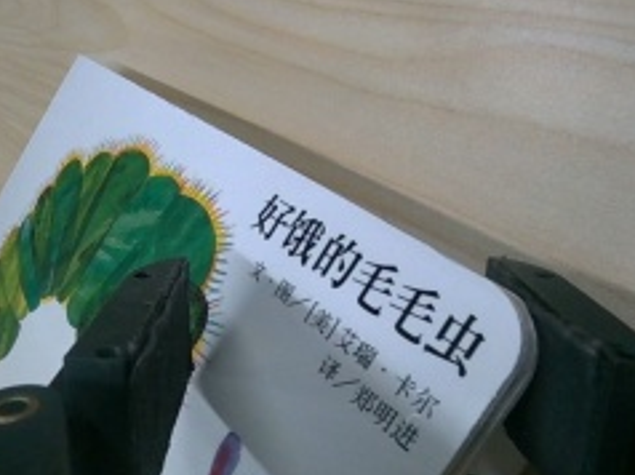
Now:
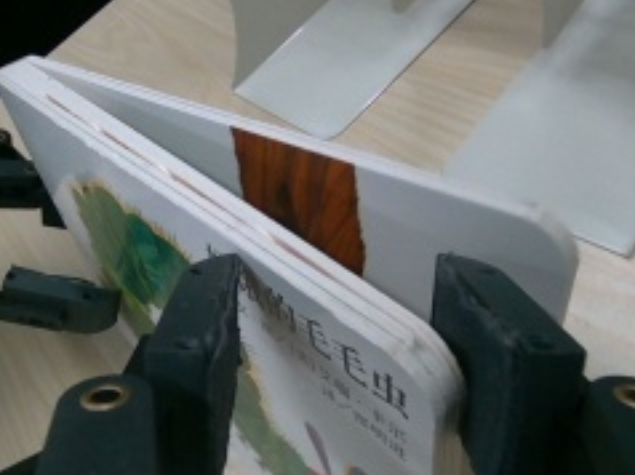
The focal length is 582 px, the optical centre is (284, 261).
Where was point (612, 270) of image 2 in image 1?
[480, 17]
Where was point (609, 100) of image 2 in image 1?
out of view
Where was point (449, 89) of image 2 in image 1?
out of view
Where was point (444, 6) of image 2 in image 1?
out of view
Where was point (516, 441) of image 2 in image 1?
on the gripper
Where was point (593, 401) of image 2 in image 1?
on the gripper
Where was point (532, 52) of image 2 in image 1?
out of view
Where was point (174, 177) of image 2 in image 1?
out of view
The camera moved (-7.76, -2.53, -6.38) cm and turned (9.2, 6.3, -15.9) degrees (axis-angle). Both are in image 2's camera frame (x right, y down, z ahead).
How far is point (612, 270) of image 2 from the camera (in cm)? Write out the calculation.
Match in image 1: (480, 17)
Lens distortion: small
Corrected for the turn = (480, 17) rotated by (-9.2, -6.3, 15.9) degrees = (447, 175)
Disparity in x = 447 - 612 = -165 px
Pixels from centre = 447 - 284 = 163 px
Depth = (focal length · move right - pixels from centre · move ahead) / disparity = (582 · (-7.76) - 163 · (-6.38)) / (-165) = (-4516.32 - (-1039.94)) / (-165) = -3476.38 / (-165) = 21.1 cm
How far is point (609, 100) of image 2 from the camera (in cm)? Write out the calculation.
Match in image 1: out of view, so can't triangulate
Depth ≈ 24.5 cm
